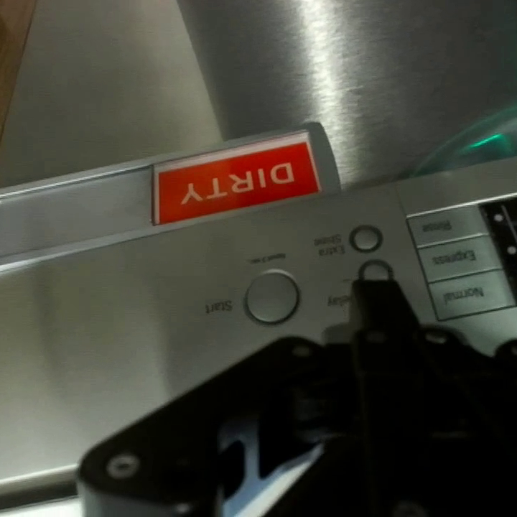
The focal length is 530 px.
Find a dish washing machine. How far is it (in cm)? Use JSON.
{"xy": [389, 86], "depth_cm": 28.3}
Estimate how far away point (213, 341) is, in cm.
20.1
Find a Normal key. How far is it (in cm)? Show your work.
Position in the image: (469, 295)
Edge pixels: (433, 302), (508, 287)
Size in the image = sqrt((508 - 433)^2 + (302 - 287)^2) = 76 px
True size: about 2.8 cm
Distance from the camera = focal length * true size / size in the image = 530 * 2.8 / 76 = 19.5 cm
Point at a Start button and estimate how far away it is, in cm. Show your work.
Position in the image: (272, 297)
Edge pixels: (245, 298), (299, 298)
Size in the image = 299 - 245 = 54 px
True size: about 2.1 cm
Distance from the camera = focal length * true size / size in the image = 530 * 2.1 / 54 = 20.6 cm
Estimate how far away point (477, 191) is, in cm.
21.6
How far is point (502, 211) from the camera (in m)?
0.210
